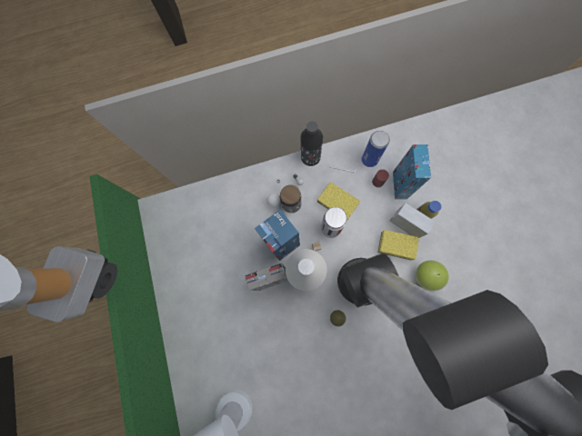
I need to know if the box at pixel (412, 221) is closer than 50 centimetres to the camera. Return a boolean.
False
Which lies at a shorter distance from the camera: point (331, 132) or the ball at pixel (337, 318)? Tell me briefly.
The ball at pixel (337, 318) is in front.
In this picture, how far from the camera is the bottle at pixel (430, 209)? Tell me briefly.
Depth: 77.4 centimetres.
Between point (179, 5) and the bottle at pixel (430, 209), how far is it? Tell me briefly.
~209.8 centimetres
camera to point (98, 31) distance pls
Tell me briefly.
Looks like 191.1 centimetres.
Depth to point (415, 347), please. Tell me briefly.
Approximately 36.1 centimetres.
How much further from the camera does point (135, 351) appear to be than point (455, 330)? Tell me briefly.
37.4 centimetres, approximately.
